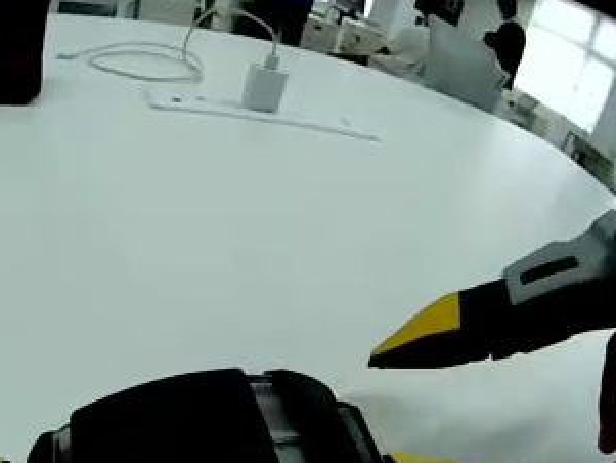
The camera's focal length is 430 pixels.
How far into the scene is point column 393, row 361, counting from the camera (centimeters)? About 19.1 cm from the camera.
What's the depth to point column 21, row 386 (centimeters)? 13.6 cm or so.
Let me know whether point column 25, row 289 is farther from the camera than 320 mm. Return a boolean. false
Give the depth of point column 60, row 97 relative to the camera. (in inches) 14.6 in.
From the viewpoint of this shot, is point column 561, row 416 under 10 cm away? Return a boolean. false
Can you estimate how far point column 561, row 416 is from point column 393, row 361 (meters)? I'd say 0.156 m.
